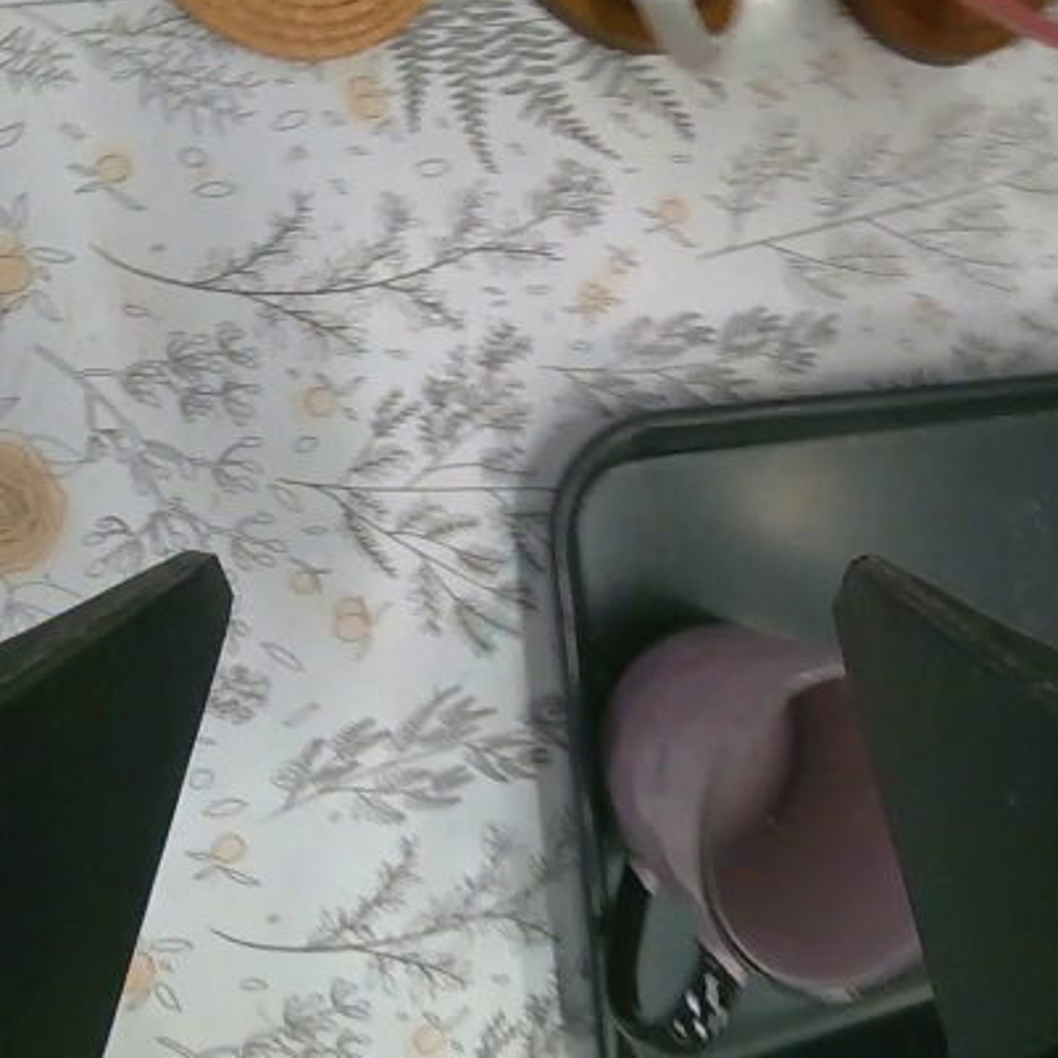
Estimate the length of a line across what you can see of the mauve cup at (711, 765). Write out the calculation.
Real span ~ 9.9 cm
Edges: (678, 636), (765, 975)
Span in pixels = sqrt((765 - 678)**2 + (975 - 636)**2) = 350 px
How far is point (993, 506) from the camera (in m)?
0.388
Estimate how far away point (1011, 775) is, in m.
0.095
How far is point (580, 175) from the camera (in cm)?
33.9
